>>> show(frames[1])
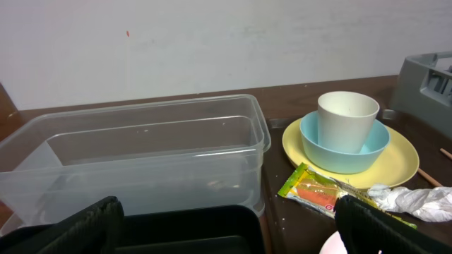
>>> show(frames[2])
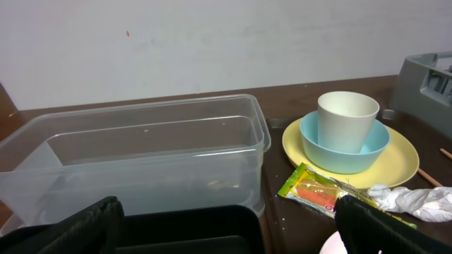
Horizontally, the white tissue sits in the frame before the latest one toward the right.
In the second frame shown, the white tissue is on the right.
